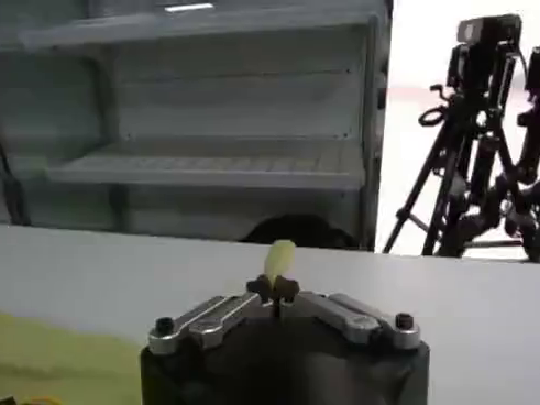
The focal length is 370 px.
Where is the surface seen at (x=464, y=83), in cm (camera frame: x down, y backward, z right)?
(-28.8, -88.7, 47.0)

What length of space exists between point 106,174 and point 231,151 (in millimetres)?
366

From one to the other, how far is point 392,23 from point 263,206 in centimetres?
76.4

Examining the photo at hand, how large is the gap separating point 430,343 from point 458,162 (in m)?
0.75

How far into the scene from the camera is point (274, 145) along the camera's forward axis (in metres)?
1.15

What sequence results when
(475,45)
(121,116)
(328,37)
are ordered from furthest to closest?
1. (121,116)
2. (328,37)
3. (475,45)

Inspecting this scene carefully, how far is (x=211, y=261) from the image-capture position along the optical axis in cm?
40.3

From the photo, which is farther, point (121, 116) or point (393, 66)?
point (121, 116)

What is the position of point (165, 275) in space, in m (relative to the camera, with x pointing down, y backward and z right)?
(0.077, -0.380, -0.110)

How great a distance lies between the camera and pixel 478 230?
37.33 inches

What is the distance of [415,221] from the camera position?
1195 millimetres

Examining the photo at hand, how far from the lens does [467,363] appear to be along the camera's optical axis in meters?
0.26

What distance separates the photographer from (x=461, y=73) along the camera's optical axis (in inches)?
35.08

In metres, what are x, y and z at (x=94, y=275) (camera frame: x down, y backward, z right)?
(0.079, -0.386, -0.190)

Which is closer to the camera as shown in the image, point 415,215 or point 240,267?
point 240,267

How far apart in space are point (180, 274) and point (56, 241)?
203 mm

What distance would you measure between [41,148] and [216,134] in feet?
1.79

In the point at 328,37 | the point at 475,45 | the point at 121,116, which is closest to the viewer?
the point at 475,45

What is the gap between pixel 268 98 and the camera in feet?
3.93

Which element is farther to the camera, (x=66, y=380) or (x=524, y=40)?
(x=524, y=40)

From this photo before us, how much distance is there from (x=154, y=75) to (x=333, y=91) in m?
0.61

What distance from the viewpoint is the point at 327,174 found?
875 millimetres

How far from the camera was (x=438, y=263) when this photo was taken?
381mm
